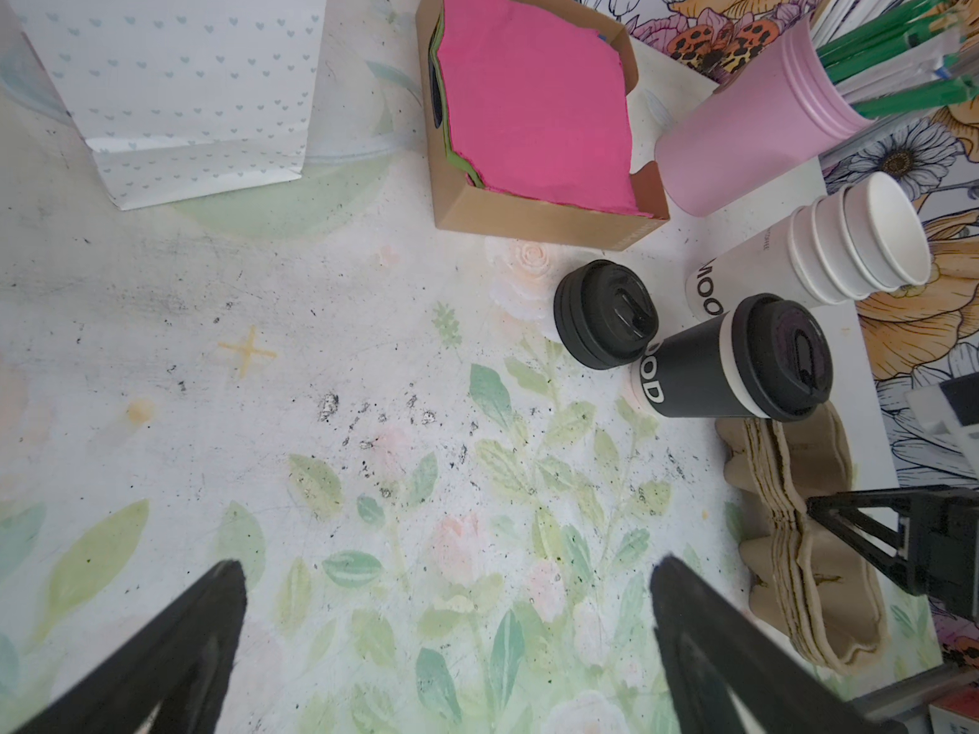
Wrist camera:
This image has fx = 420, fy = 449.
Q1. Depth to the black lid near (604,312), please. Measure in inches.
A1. 13.5 inches.

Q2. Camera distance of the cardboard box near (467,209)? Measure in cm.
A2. 31.6 centimeters.

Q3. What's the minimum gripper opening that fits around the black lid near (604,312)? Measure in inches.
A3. 3.5 inches.

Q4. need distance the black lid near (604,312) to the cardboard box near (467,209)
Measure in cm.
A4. 13.6 centimeters.

